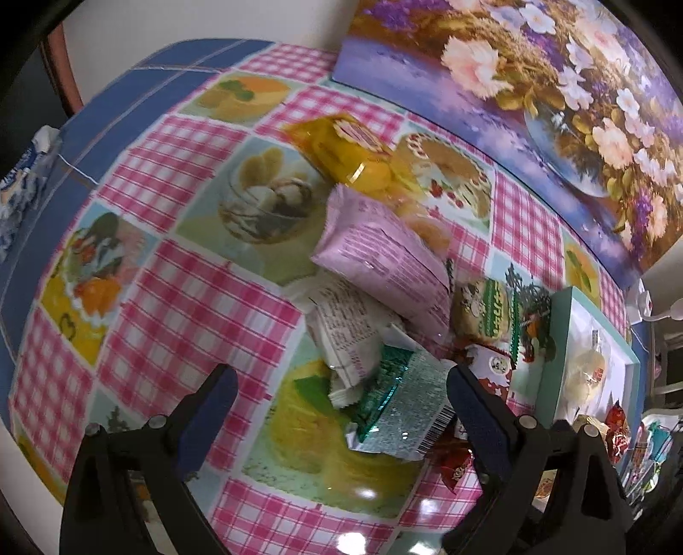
estimated depth of the yellow packet located at 341,149 ... 16.1 centimeters.
nearer the camera, the teal-rimmed white tray located at 559,339 or the pink packet located at 384,255 ... The pink packet.
sensor-to-green-silver packet located at 396,410 distance ... 12.2 centimeters.
the white packet located at 350,328 depth value ... 15.1 centimeters.
farther object (the point at 373,404 | the point at 335,308) ... The point at 335,308.
